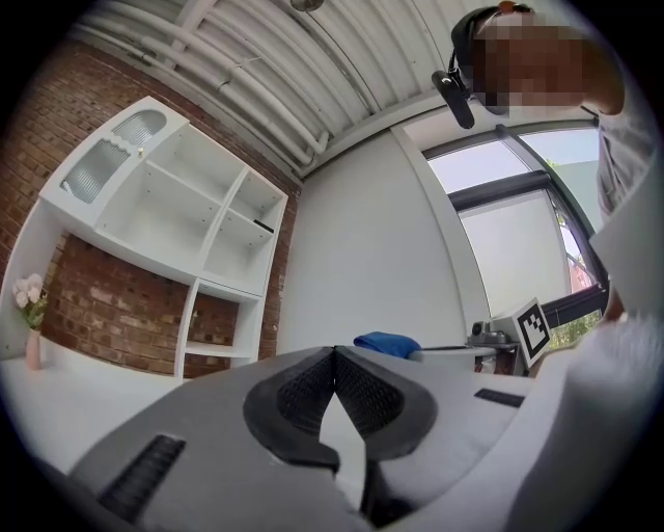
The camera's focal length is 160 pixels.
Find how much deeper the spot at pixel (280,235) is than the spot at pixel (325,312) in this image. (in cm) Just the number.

37.5

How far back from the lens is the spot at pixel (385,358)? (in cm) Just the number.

8.5

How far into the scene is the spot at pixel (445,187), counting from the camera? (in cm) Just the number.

93.5

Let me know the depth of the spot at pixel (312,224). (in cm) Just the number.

118.6

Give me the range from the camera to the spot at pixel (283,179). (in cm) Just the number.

135.8

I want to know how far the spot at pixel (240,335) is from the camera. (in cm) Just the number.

65.9

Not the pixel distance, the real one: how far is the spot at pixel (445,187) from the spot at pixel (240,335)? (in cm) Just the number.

159.7

